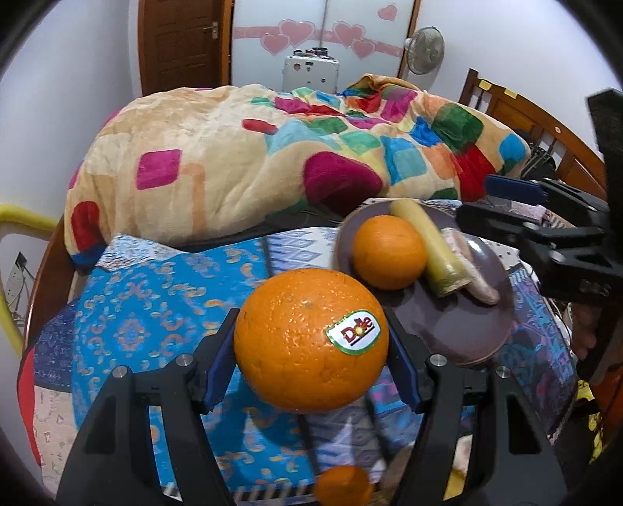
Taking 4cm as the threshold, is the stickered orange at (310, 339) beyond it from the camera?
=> Yep
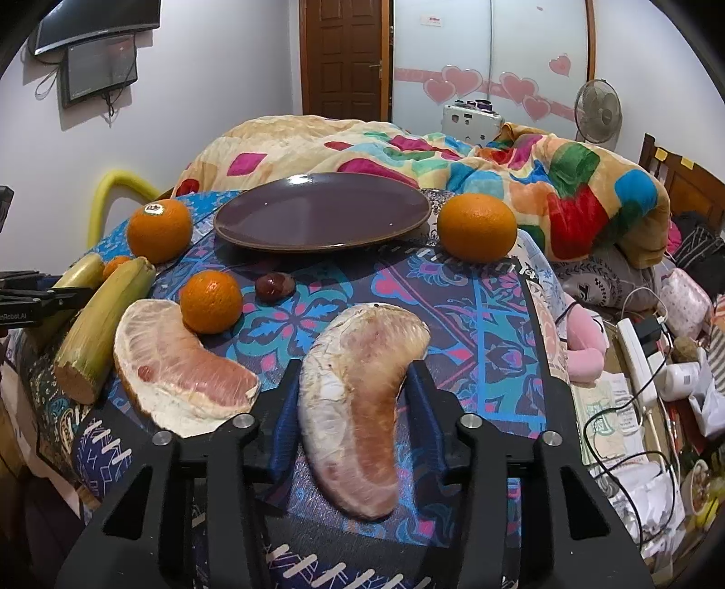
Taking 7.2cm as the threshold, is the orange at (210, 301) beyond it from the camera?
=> Yep
